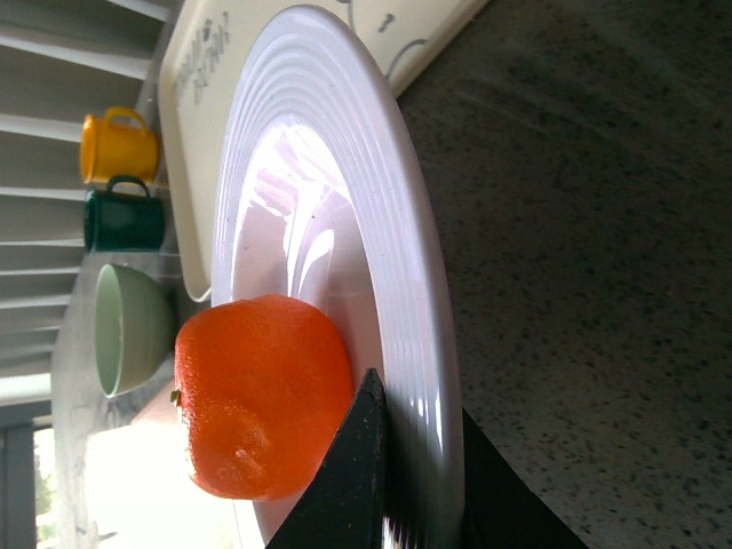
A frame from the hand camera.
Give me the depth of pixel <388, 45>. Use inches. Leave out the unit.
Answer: 8.3
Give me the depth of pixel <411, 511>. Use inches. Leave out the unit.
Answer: 2.9
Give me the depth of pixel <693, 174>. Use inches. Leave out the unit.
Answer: 4.8
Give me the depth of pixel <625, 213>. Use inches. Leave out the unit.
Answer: 5.3
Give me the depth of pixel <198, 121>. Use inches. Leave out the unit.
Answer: 15.9
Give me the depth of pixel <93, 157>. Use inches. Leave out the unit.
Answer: 19.0
